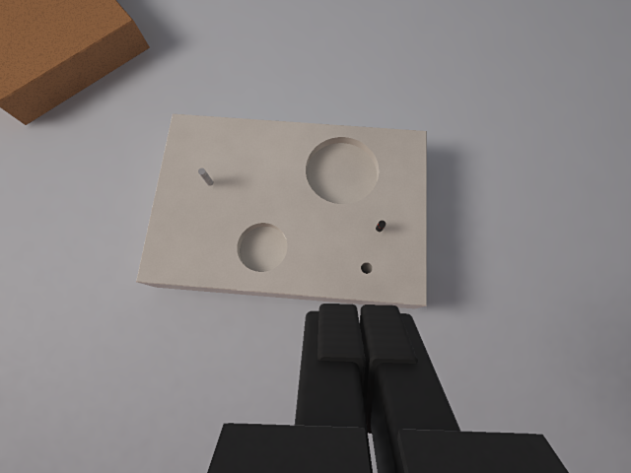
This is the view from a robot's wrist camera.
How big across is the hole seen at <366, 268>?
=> Around 7 millimetres
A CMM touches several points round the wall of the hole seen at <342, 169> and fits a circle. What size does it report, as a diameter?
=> Around 47 millimetres
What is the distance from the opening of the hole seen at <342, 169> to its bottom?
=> Around 8 millimetres
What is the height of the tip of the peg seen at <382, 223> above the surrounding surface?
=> Around 10 millimetres
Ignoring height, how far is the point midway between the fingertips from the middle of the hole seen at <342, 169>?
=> Around 102 millimetres
